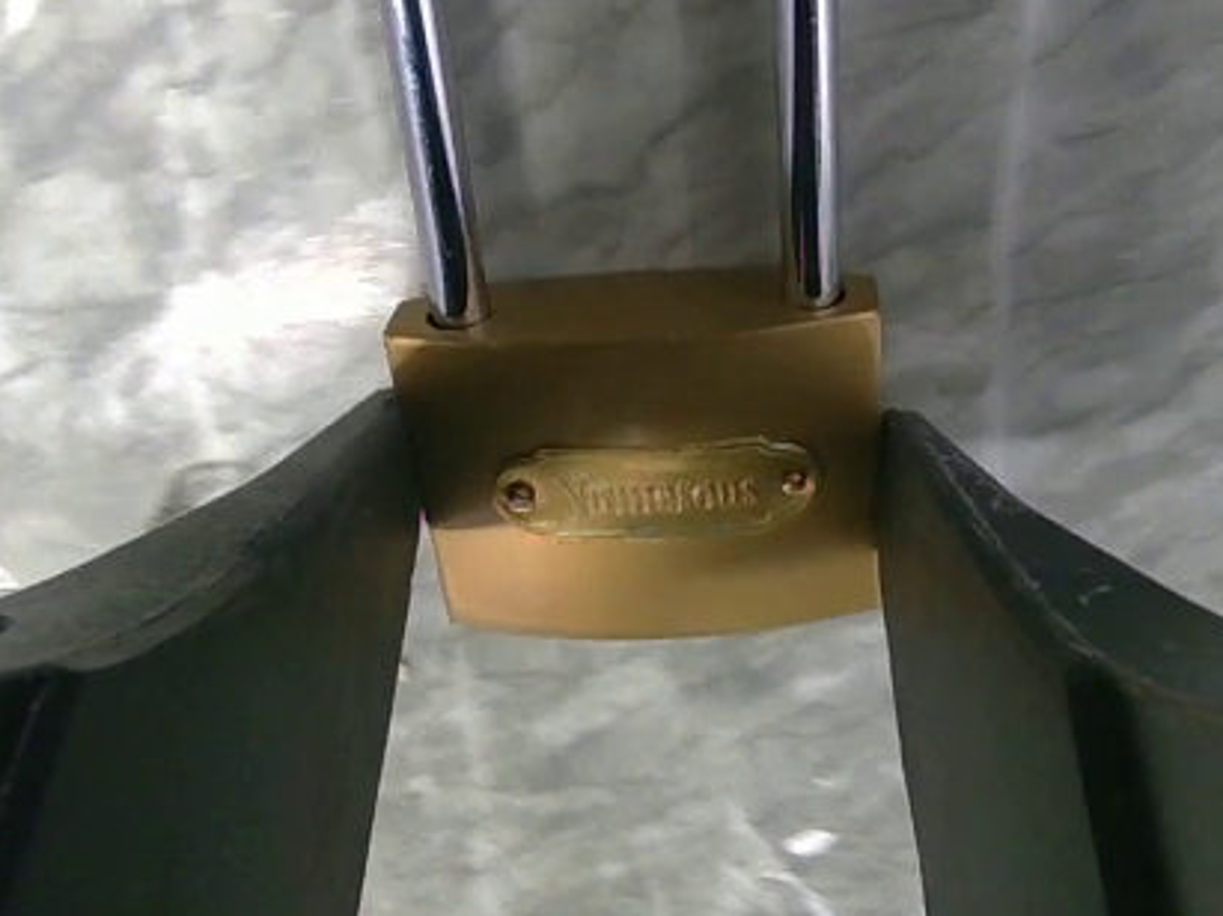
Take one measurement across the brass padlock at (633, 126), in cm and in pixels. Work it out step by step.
Real size ≈ 4.6 cm
Edges: (404, 138), (832, 116)
Apparent size = √((832 − 404)² + (138 − 116)²) = 429 px
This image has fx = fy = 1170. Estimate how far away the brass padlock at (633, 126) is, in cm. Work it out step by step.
Depth = focal length × real size / apparent size = 1170 × 4.6 / 429 = 12.5 cm
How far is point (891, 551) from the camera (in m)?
0.13
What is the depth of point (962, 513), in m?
0.10
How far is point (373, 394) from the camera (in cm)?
13.9
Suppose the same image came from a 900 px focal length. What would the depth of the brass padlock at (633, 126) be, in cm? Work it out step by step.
Depth = focal length × real size / apparent size = 900 × 4.6 / 429 = 9.7 cm
